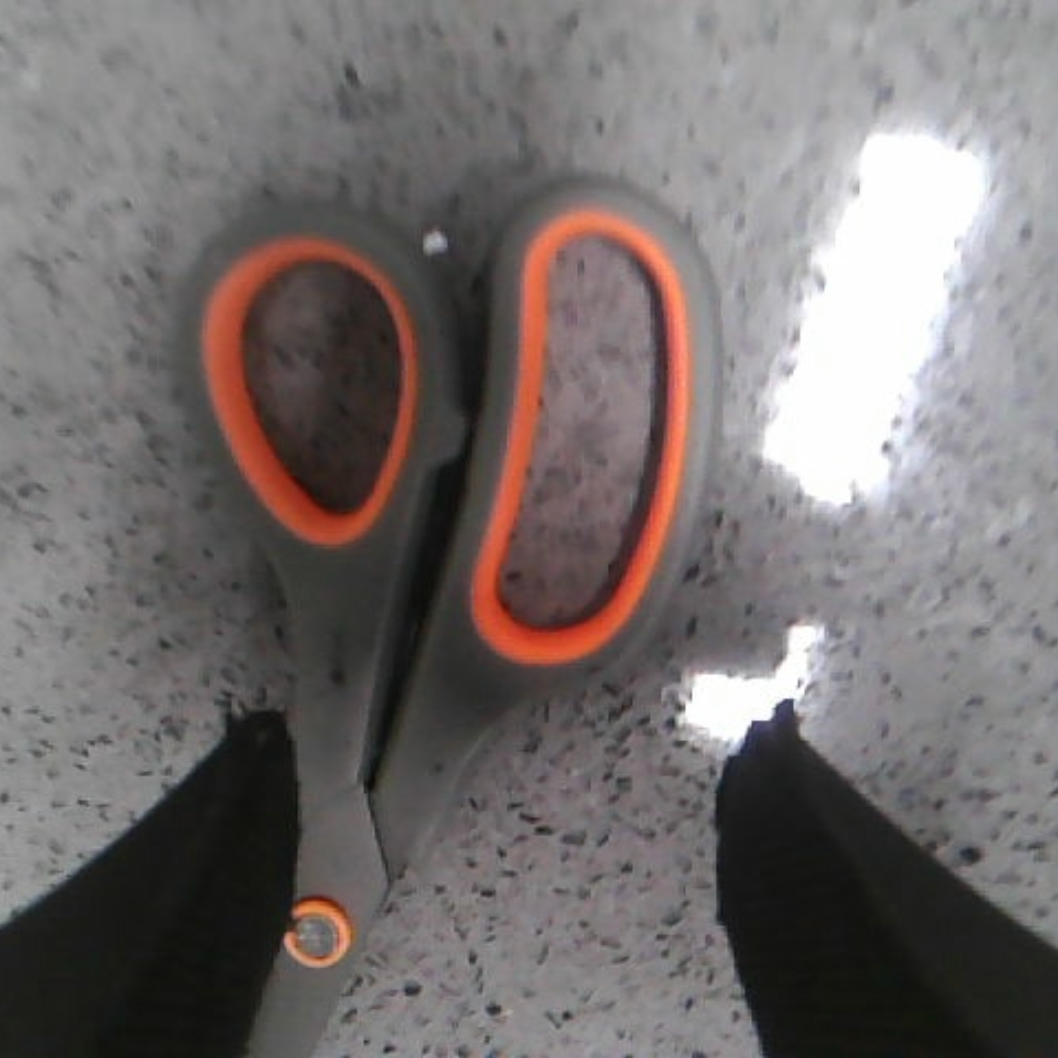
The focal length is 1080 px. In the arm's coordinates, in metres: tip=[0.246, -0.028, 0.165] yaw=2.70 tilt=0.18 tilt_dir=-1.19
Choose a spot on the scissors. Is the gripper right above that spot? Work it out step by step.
Scissors: at (413, 651)
Spot straight below the gripper: (544, 652)
Offset right in the picture ≈ -0.020 m
Offset up in the picture ≈ -0.003 m
Picture right, in the arm's axes = (cos(yaw), sin(yaw)) = (cos(2.70), sin(2.70)) = (-0.904, 0.427)
Picture up, in the arm's axes = (-sin(yaw), cos(yaw)) = (-0.427, -0.904)
Move = offset right × picture right + offset up × picture up = -0.020 × (-0.904, 0.427) + (-0.003) × (-0.427, -0.904) = (0.019, -0.006) m
Target = tip + move = (0.246, -0.028) + (0.019, -0.006) = (0.265, -0.034) m
Length of the move = √(0.019² + (-0.006)²) = 0.01992 m
Lined up (within 0.02 m)? 0.01992 < 0.02, so yes
